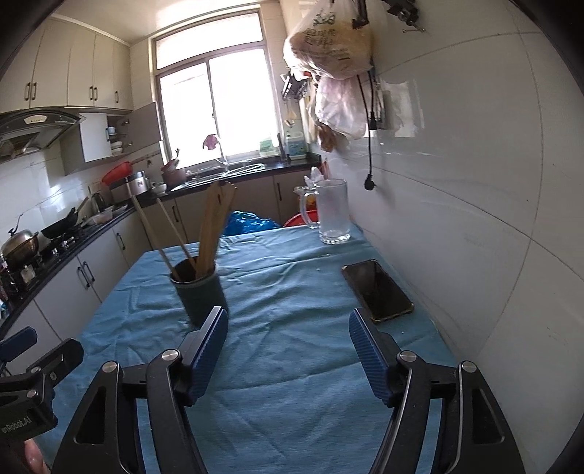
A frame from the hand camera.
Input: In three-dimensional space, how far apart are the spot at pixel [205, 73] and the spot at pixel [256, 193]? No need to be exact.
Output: around 144 cm
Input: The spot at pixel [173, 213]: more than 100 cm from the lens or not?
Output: yep
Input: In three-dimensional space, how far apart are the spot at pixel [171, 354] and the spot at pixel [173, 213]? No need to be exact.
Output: around 169 cm
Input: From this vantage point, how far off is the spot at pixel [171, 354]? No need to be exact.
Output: around 7 cm
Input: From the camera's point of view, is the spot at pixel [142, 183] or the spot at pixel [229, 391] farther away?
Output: the spot at pixel [142, 183]
